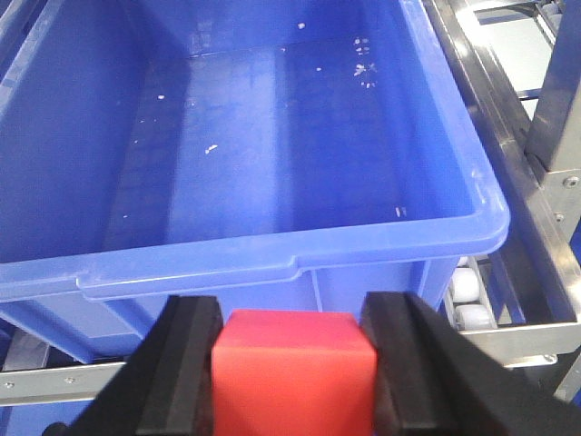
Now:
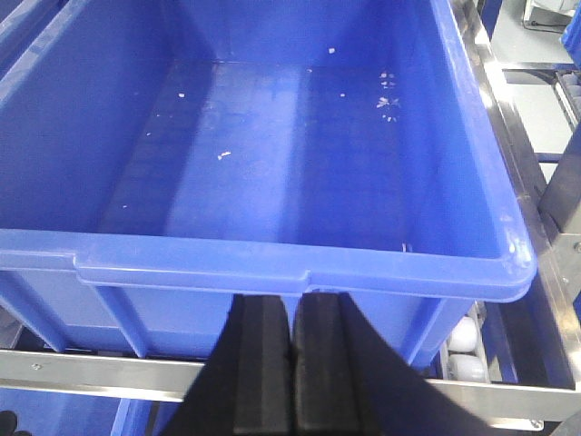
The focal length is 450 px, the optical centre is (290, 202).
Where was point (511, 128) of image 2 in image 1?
[490, 73]
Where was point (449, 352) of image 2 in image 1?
[454, 304]
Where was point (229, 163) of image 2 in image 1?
[217, 156]
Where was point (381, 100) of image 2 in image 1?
[358, 67]
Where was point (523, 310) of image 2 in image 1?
[521, 251]
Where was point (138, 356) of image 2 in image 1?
hidden
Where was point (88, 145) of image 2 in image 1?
[78, 165]
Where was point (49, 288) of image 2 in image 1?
[64, 308]
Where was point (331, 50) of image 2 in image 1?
[301, 25]
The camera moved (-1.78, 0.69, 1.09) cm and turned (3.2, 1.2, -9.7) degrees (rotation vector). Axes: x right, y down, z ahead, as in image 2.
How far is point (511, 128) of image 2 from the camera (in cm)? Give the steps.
In image 1: (490, 73)
Lens distortion: small
Without the rotation = (490, 73) rotated by (-3.2, -1.2, 9.7) degrees = (493, 135)
Disparity in x = 493 − 511 = -18 px
Pixels from centre = 493 − 290 = 203 px
Depth = (focal length × move right − pixels from centre × move ahead) / disparity = (450 × (-1.78) − 203 × 1.09) / (-18) = (-801 − 221.27) / (-18) = -1022.27 / (-18) = 56.8 cm
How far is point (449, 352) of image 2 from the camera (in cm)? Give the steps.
In image 1: (454, 304)
Lens distortion: small
Without the rotation = (454, 304) rotated by (-3.2, -1.2, 9.7) degrees = (424, 356)
Disparity in x = 424 − 449 = -25 px
Pixels from centre = 424 − 290 = 134 px
Depth = (focal length × move right − pixels from centre × move ahead) / disparity = (450 × (-1.78) − 134 × 1.09) / (-25) = (-801 − 146.06) / (-25) = -947.06 / (-25) = 37.9 cm
